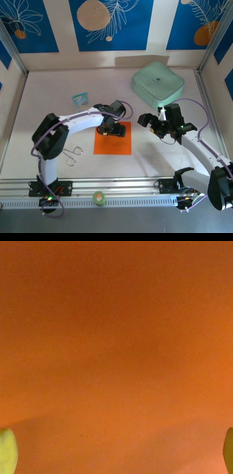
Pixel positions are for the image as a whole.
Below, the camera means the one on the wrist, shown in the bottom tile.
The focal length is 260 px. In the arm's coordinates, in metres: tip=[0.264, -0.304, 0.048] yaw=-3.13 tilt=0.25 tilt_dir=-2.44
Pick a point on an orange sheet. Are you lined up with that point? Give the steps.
Orange sheet: pixel (102, 334)
Going straight down, the gripper lands at: (107, 402)
Offset right in the image: about -0.001 m
Offset up in the image: about 0.033 m
Image right, in the arm's axes = (cos(yaw), sin(yaw)) = (cos(-3.13), sin(-3.13)) = (-1.000, -0.012)
Image up, in the arm's axes = (-sin(yaw), cos(yaw)) = (0.012, -1.000)
Move = offset right * image right + offset up * image up = -0.001 * (-1.000, -0.012) + 0.033 * (0.012, -1.000) = (0.001, -0.033) m
Goal = tip + move = (0.264, -0.304) + (0.001, -0.033) = (0.265, -0.337) m
Length of the move = sqrt(0.001^2 + (-0.033)^2) = 0.033 m
Lined up (within 0.02 m)? 0.033 >= 0.02, so no
